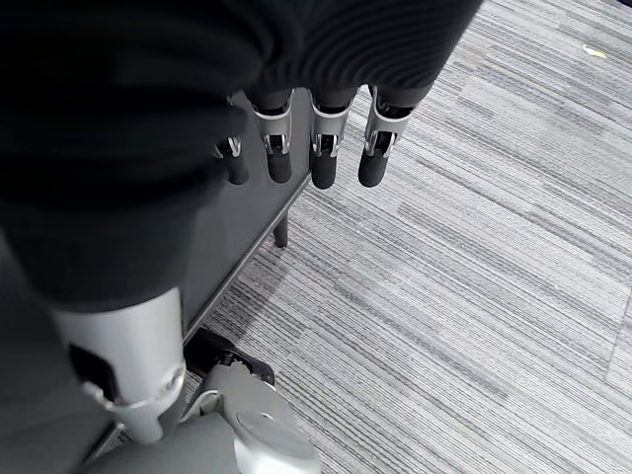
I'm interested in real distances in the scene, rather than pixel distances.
how far apart the spot at (566, 123) and the spot at (47, 405)
No need to be exact.
0.98 meters
how far apart the spot at (236, 330) and the spot at (559, 340)
No need to be exact.
0.57 meters
how far apart the spot at (443, 372) and the spot at (193, 208)
No need to be exact.
0.58 meters
Has the spot at (47, 405) got more than 0.071 meters of space between it and the camera? Return a boolean.
true
How far is the spot at (356, 451) from where the picture was taken? No need to be exact.
0.49 meters
Could you check if the spot at (443, 372) is closer to the camera than 1 meter? Return a boolean.
true
Which of the two, the spot at (193, 208) or the spot at (566, 123), is further from the camera?
the spot at (566, 123)
camera to the spot at (236, 330) distance pls
No need to be exact.
0.55 meters
